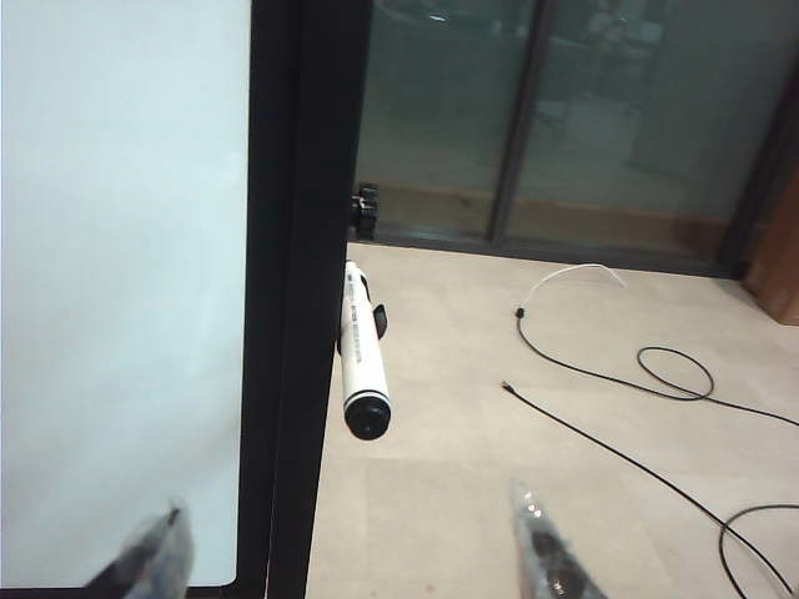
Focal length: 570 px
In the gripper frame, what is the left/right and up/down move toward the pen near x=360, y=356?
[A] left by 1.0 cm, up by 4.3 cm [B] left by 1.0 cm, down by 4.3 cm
B
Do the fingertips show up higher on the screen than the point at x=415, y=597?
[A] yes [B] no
A
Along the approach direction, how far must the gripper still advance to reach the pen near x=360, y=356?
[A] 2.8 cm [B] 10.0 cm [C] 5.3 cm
B
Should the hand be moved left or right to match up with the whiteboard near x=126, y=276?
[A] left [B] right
A
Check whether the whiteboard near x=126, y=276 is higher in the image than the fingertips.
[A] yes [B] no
A
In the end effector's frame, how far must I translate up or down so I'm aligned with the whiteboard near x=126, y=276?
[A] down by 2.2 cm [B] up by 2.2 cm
A
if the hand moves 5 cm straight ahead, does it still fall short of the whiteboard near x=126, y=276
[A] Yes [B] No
A
